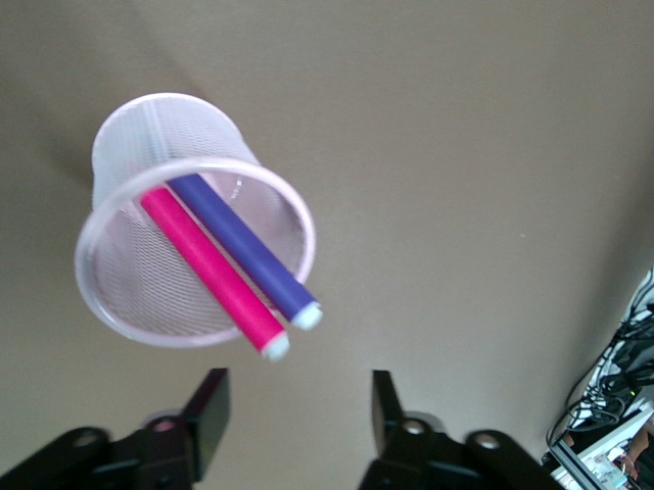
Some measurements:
Q: How far off is the holder located at (x=123, y=305) from whoever took this picture?
A: Around 15 cm.
Q: How far off is the point at (x=521, y=203) from whoever took this picture?
A: Around 39 cm.
Q: How far off is the point at (x=49, y=240) from whoever took this picture?
A: Around 22 cm.
Q: How far off is the point at (x=135, y=115) from whoever took this picture?
A: Around 19 cm.
Q: How far off is the point at (x=374, y=93) from whoever took this picture?
A: Around 26 cm.
Q: How far off is the point at (x=96, y=271) from whoever took this picture?
A: Around 14 cm.
Q: Where along the depth axis is the point at (x=29, y=118), counting from the camera?
A: Close to 19 cm.
